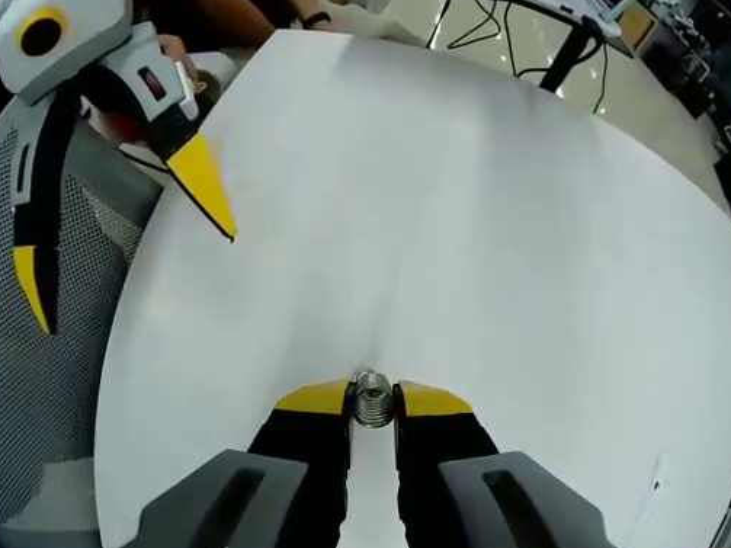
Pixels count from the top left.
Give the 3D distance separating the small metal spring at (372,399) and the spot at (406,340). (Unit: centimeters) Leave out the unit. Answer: 9.8
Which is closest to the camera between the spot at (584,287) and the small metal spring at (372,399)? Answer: small metal spring at (372,399)
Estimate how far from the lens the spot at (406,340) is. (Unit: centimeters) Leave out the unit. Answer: 20.7
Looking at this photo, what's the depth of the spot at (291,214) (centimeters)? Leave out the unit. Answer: 22.9
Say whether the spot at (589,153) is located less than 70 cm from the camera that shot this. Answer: Yes
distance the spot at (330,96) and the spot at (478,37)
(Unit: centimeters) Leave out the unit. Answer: 195.9
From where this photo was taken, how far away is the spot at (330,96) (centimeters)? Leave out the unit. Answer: 26.9
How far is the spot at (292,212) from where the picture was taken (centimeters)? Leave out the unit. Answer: 22.9
